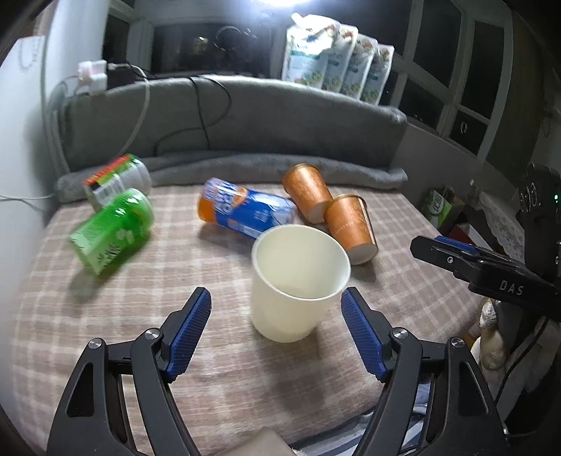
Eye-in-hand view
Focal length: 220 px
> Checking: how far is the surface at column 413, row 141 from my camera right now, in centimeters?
Approx. 50.2 cm.
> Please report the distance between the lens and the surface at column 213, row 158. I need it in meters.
Approx. 0.382 m.
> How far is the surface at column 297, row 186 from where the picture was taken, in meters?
Approx. 0.346 m.
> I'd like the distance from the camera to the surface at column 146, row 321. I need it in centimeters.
Approx. 18.1 cm.
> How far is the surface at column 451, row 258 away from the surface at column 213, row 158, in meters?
Approx. 0.396 m.
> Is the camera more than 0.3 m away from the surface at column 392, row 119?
Yes.
